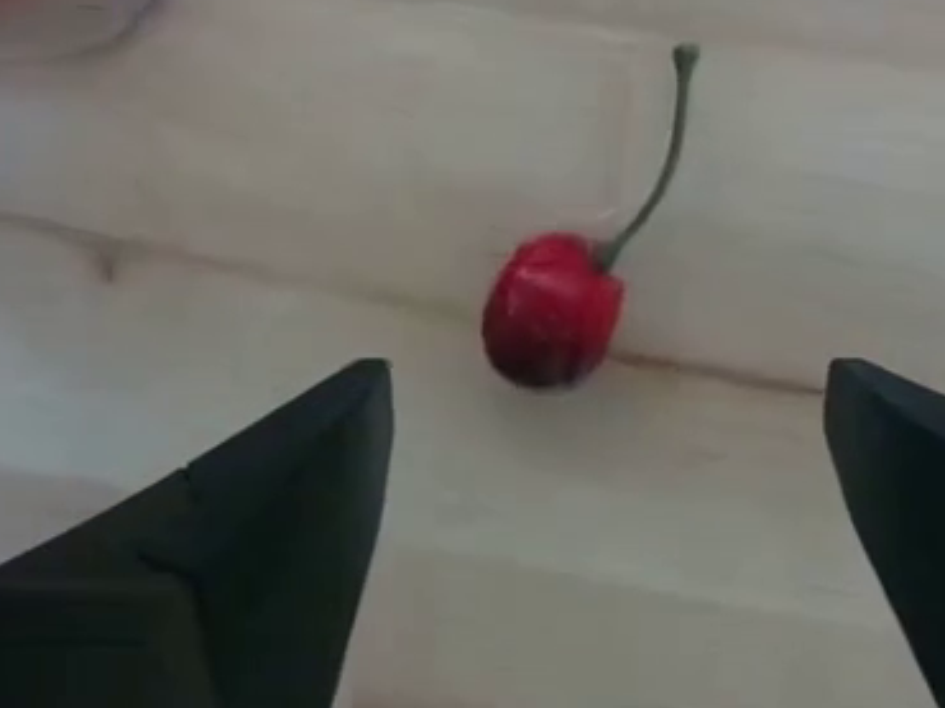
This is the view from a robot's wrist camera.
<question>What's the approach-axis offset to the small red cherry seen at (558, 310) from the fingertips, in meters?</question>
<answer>0.012 meters</answer>
